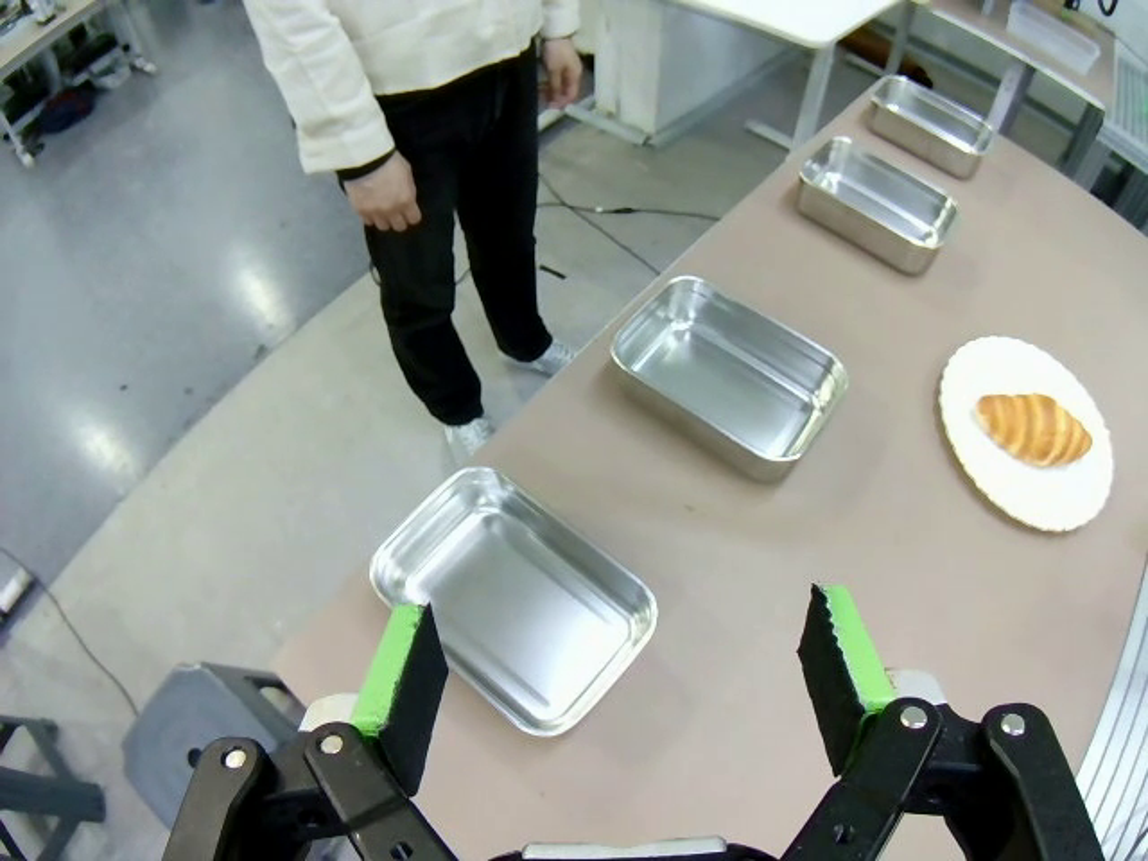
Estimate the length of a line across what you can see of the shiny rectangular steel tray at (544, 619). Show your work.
True size: about 18.7 cm
Edges: (418, 509), (613, 685)
Size in pixels = sqrt((613 - 418)^2 + (685 - 509)^2) = 263 px
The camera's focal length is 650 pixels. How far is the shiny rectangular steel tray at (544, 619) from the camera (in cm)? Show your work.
Distance from the camera = focal length * true size / size in pixels = 650 * 18.7 / 263 = 46.2 cm
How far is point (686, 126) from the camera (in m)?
2.245
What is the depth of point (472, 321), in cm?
178.9
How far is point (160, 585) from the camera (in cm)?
143.0
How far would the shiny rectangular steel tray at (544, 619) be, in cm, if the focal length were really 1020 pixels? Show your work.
Distance from the camera = focal length * true size / size in pixels = 1020 * 18.7 / 263 = 72.5 cm
